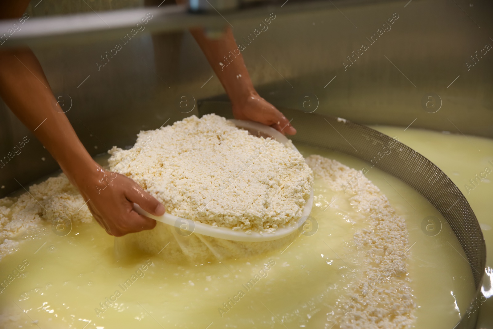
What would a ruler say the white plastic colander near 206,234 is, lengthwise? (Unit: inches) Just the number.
14.2
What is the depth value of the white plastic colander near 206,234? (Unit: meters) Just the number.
0.971
